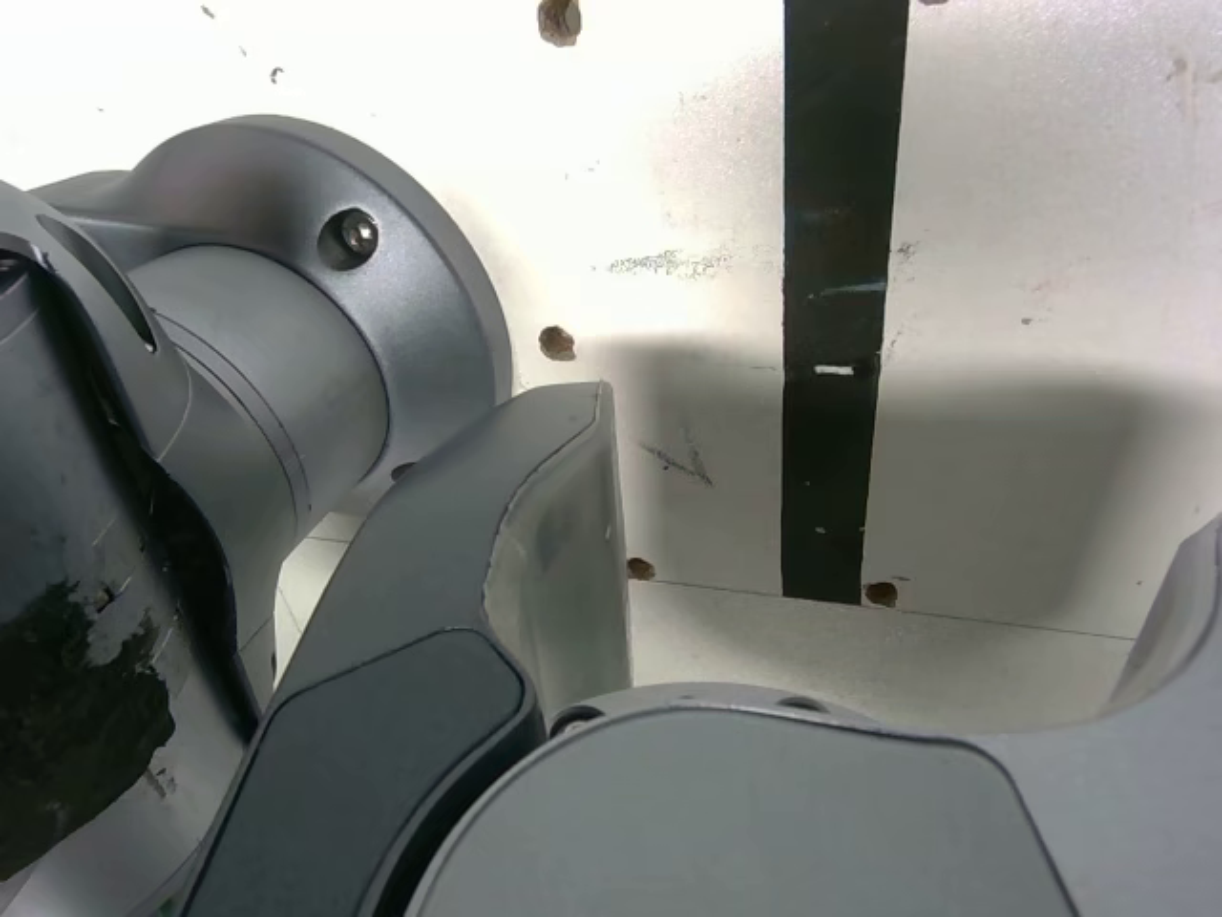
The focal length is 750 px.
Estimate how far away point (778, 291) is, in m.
0.154
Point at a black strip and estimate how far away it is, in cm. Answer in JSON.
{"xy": [842, 42], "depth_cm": 12.6}
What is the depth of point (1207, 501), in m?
0.153
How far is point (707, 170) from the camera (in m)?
0.144
